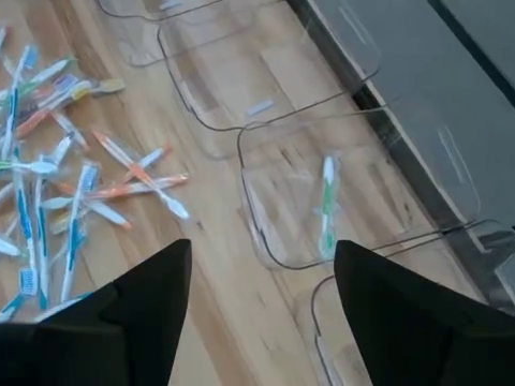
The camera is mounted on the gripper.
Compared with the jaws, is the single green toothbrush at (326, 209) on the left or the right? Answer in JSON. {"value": "right"}
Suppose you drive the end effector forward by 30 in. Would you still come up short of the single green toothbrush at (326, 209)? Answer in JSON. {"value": false}
